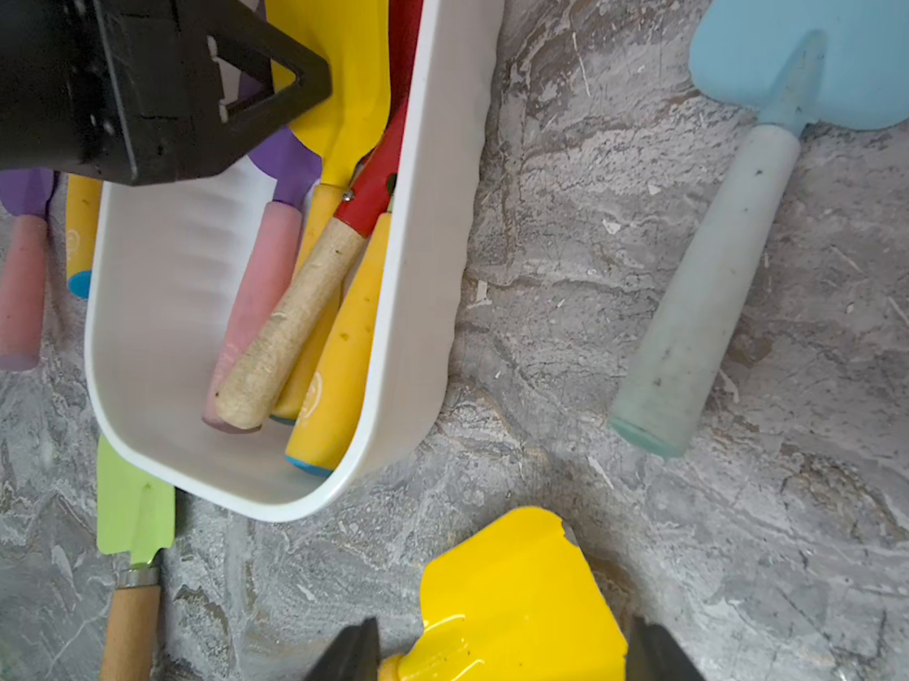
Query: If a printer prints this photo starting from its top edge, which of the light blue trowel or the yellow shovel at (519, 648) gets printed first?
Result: the light blue trowel
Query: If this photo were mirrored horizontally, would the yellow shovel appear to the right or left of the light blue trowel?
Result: right
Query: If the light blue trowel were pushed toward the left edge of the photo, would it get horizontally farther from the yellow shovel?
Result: no
